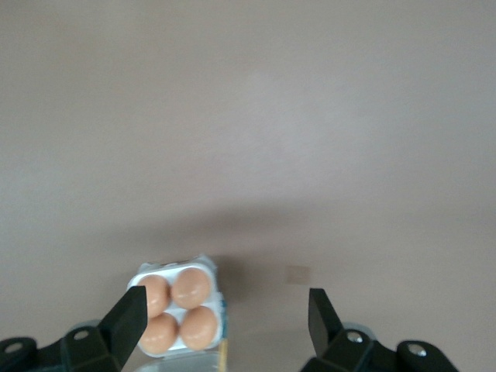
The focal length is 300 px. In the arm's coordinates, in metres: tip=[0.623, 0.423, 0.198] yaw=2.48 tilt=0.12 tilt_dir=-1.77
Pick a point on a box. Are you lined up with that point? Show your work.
Box: pixel (176, 310)
Going straight down, the gripper lands at: (248, 233)
Offset right in the picture ≈ -0.082 m
Offset up in the picture ≈ -0.082 m
Picture right, in the arm's axes = (cos(yaw), sin(yaw)) = (cos(2.48), sin(2.48)) = (-0.789, 0.614)
Picture up, in the arm's axes = (-sin(yaw), cos(yaw)) = (-0.614, -0.789)
Move = offset right × picture right + offset up × picture up = -0.082 × (-0.789, 0.614) + (-0.082) × (-0.614, -0.789) = (0.115, 0.014) m
New position = tip + move = (0.623, 0.423) + (0.115, 0.014) = (0.738, 0.437) m
Length of the move = √(0.115² + 0.014²) = 0.116 m
Lined up (within 0.02 m)? 0.116 ≥ 0.02, so no
